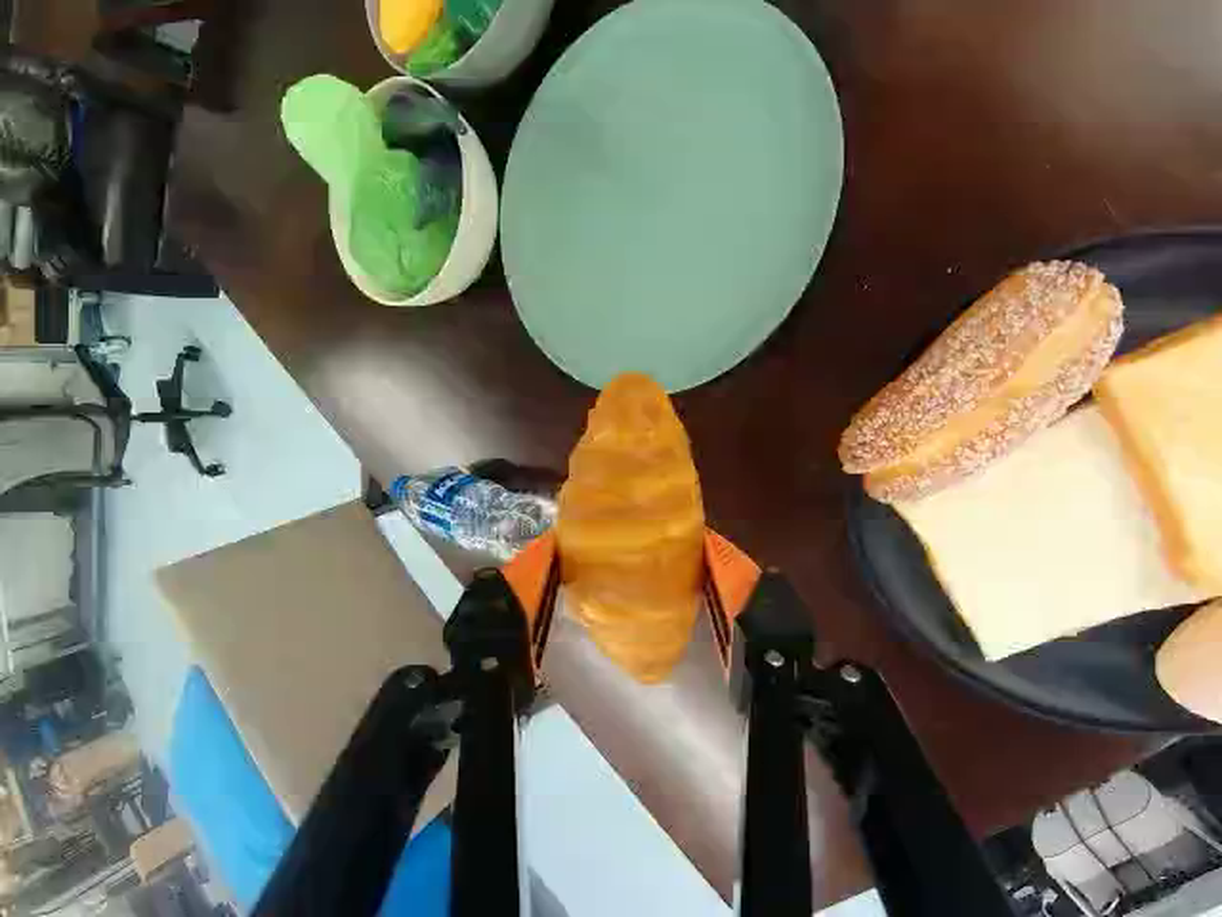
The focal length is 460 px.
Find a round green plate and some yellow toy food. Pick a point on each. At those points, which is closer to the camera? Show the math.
Round green plate: pixel (676, 170), depth ~ 31.1 cm
Yellow toy food: pixel (631, 526), depth ~ 16.2 cm
Compare the depths: 16.2 < 31.1
Closer to the camera: yellow toy food
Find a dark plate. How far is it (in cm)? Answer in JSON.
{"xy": [1089, 679], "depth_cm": 24.5}
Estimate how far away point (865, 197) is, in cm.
26.8
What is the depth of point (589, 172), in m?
0.338
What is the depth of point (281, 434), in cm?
197.1
